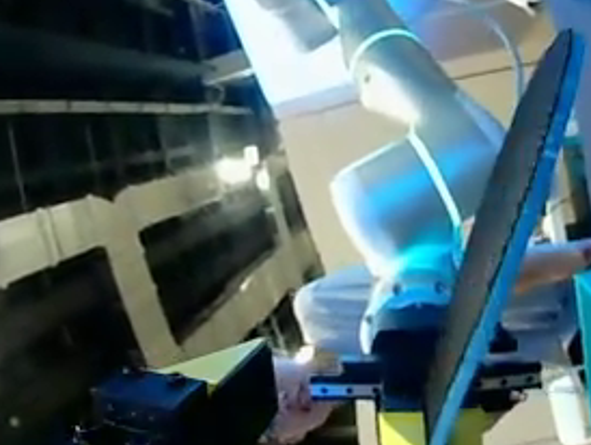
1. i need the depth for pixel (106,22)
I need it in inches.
Close to 163.3 in.
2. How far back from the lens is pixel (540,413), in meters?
That's 2.160 m.
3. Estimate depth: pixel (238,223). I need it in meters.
Pixel (238,223) sits about 5.586 m away.
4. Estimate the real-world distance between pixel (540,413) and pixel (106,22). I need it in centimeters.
About 497.7 cm apart.
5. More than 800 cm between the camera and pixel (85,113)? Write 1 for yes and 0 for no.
0
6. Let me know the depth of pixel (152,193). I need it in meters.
4.610 m or so.
